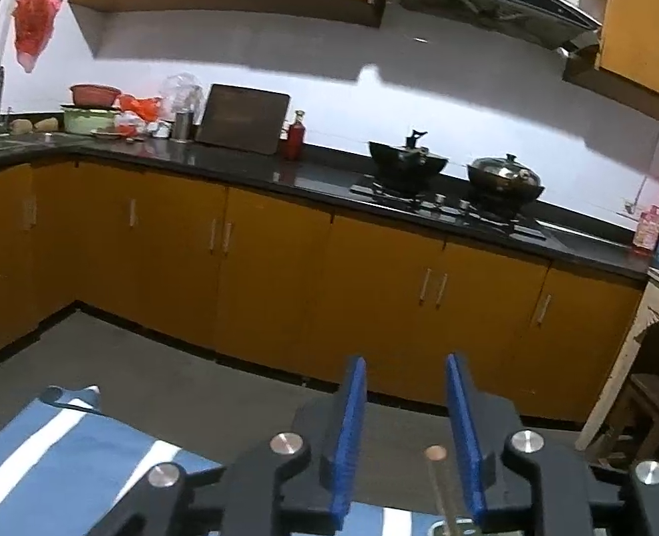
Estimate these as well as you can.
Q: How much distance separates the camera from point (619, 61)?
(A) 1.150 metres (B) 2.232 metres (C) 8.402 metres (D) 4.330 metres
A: (A) 1.150 metres
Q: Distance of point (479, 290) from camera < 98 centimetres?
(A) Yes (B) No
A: (B) No
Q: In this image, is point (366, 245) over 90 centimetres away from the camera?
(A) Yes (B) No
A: (A) Yes
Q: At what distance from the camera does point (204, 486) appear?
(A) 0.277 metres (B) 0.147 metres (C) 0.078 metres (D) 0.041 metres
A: (C) 0.078 metres
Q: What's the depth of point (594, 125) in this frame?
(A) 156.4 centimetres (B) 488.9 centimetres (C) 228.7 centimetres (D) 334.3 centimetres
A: (A) 156.4 centimetres
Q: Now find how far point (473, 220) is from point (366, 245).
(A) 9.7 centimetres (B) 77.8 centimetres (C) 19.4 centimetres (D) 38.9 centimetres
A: (D) 38.9 centimetres
